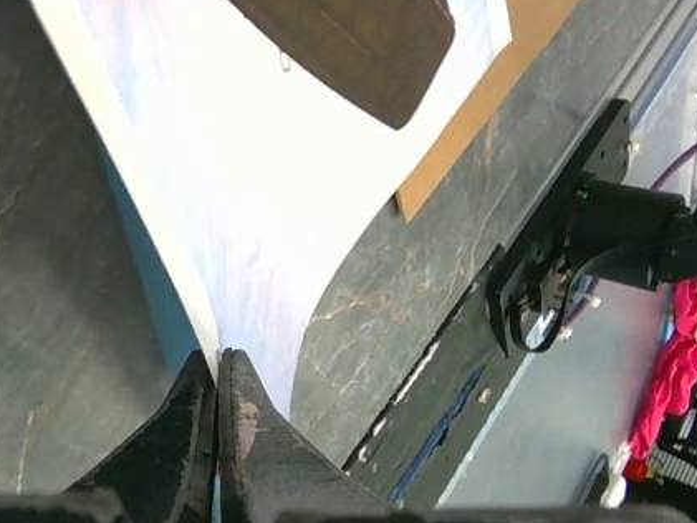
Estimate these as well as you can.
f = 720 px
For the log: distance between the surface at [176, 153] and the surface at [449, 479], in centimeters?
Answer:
33.2 centimeters
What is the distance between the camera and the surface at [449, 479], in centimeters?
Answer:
46.6 centimeters
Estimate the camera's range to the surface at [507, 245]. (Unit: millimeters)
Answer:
454 millimeters
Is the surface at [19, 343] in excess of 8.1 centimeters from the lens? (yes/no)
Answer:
yes
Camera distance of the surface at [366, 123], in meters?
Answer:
0.290 meters
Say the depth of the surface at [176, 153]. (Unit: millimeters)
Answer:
202 millimeters
